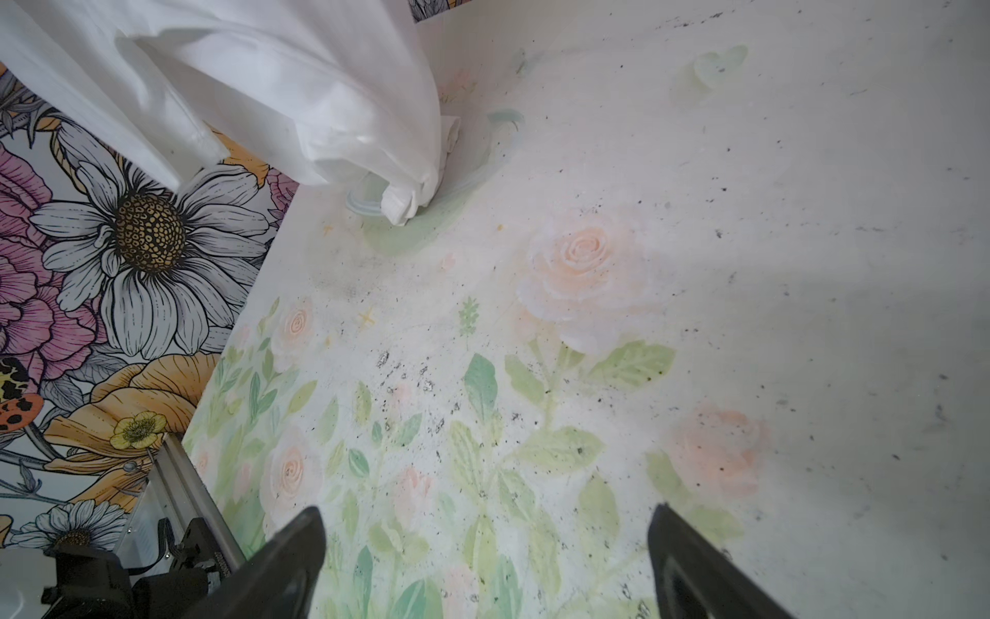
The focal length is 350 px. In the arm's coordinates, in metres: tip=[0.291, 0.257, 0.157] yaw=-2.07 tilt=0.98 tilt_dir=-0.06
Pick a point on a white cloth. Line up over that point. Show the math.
White cloth: at (304, 76)
Spot straight below the gripper: (613, 493)
Gap right in the image ≈ -0.140 m
Gap up in the image ≈ 0.257 m
Image right, in the arm's axes = (cos(yaw), sin(yaw)) = (cos(-2.07), sin(-2.07)) = (-0.479, -0.878)
Image up, in the arm's axes = (-sin(yaw), cos(yaw)) = (0.878, -0.479)
Move = gap right * image right + gap up * image up = -0.140 * (-0.479, -0.878) + 0.257 * (0.878, -0.479) = (0.293, 0.000) m
Goal = tip + move = (0.291, 0.257) + (0.293, 0.000) = (0.584, 0.257) m
Distance to move = sqrt(0.293^2 + 0.000^2) = 0.293 m
Lined up already (within 0.02 m)? 0.293 >= 0.02, so no
